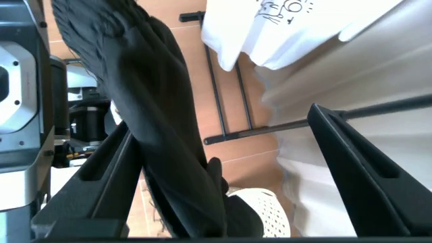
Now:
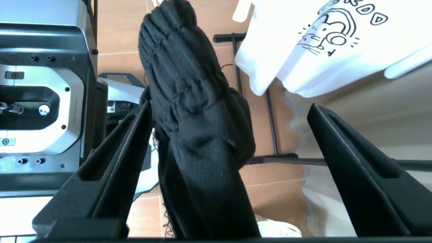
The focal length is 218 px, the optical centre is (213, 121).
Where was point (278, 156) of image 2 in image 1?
[252, 130]
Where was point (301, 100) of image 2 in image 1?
[269, 73]
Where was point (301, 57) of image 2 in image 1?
[263, 27]
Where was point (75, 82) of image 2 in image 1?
[25, 56]
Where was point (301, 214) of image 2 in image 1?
[277, 183]
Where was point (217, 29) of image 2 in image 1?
[183, 7]
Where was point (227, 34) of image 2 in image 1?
[193, 12]
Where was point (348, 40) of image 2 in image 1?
[304, 6]
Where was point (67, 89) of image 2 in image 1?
[15, 63]
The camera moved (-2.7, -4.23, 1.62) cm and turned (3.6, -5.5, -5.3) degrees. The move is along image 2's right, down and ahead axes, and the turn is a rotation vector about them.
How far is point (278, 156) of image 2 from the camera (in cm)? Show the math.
In image 1: (252, 130)
Lens distortion: small
Corrected for the turn = (252, 130) rotated by (-3.6, 5.5, 5.3) degrees = (273, 149)
Disparity in y = 149 - 156 = -7 px, too small to triangulate
Depth ≈ 126.1 cm
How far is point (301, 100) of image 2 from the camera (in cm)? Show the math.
In image 1: (269, 73)
Lens distortion: small
Corrected for the turn = (269, 73) rotated by (-3.6, 5.5, 5.3) degrees = (295, 92)
Disparity in y = 92 - 100 = -8 px, too small to triangulate
Depth ≈ 126.6 cm
